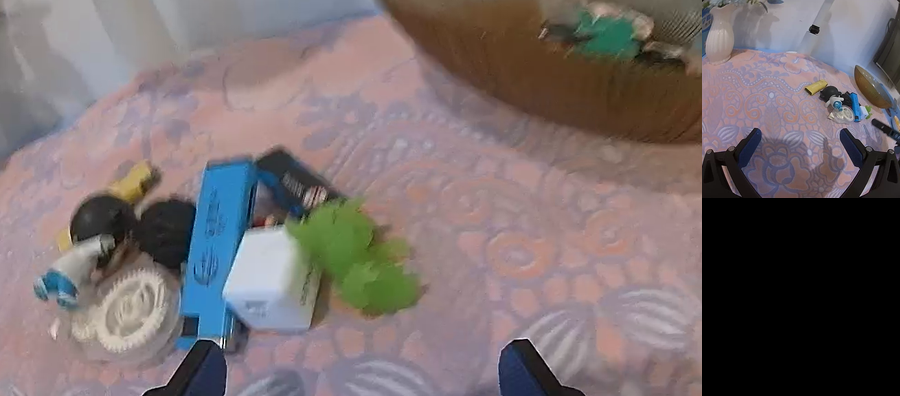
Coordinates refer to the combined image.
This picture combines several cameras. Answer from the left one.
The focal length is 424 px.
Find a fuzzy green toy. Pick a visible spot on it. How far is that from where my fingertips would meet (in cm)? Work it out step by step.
Where the fingertips would meet: at (362, 348), depth ≈ 12.9 cm
Fuzzy green toy: at (354, 254), depth ≈ 14.2 cm
Ahead = object depth − fingertip depth = 14.2 − 12.9 = 1.3 cm
Right of the fingertips ≈ -0.3 cm
Down from the fingertips ≈ -2.9 cm
Total distance = √(ahead² + right² + down²) = √(1.3² + (-0.3)² + (-2.9)²) = 3.2 cm
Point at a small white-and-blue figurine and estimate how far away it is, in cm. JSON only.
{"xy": [70, 271], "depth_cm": 16.3}
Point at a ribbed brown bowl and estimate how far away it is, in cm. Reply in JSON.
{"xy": [595, 90], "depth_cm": 12.0}
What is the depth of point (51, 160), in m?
0.293
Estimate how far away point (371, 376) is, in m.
0.136
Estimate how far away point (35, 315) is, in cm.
19.1
